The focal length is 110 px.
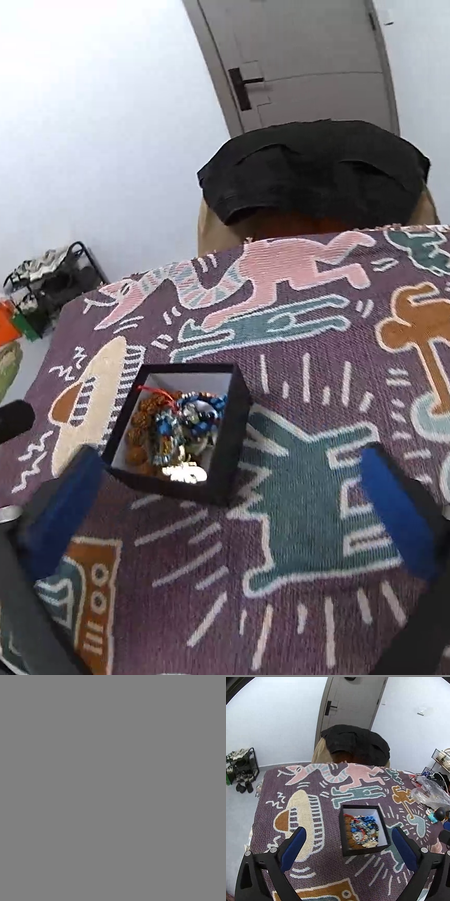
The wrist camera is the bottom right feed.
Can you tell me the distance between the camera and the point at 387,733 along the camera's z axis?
119.6 cm

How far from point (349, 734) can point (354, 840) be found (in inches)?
23.08

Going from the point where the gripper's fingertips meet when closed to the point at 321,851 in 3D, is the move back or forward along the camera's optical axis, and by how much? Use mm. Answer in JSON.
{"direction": "forward", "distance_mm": 88}

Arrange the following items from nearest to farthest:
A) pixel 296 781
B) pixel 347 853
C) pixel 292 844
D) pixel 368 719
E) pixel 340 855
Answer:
pixel 292 844
pixel 347 853
pixel 340 855
pixel 296 781
pixel 368 719

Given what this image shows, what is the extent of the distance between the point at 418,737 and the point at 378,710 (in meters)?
0.910

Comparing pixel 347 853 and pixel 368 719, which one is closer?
pixel 347 853

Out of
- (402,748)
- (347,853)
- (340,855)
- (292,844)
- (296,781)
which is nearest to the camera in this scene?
(292,844)

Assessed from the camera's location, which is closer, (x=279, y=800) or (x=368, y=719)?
(x=279, y=800)

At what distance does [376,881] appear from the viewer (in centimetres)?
16.4

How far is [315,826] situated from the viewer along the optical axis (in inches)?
10.28

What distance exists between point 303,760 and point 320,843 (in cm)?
166.9

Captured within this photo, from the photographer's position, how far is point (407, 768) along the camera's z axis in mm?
981

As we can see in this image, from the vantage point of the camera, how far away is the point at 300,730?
131.7 centimetres

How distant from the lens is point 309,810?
295 mm

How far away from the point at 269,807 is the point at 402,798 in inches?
20.23

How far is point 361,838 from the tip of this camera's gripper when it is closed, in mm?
125

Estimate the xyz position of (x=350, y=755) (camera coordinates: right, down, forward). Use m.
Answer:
(0.081, -0.226, 0.678)

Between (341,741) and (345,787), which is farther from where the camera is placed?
(341,741)

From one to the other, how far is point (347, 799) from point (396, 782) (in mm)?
310

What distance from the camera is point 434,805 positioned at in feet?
1.089

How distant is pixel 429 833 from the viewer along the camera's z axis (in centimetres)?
27.9

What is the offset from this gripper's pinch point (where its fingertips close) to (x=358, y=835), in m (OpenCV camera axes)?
(0.033, 0.064, 0.101)

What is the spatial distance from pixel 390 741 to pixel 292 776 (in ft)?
4.282

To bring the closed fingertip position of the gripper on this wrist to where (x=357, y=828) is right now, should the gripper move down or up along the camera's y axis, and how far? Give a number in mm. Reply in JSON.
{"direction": "down", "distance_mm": 52}

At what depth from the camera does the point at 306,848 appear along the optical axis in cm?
21.4

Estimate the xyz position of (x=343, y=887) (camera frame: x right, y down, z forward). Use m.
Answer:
(0.005, 0.208, 0.154)

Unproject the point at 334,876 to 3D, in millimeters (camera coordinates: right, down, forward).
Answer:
(-12, 189, 172)
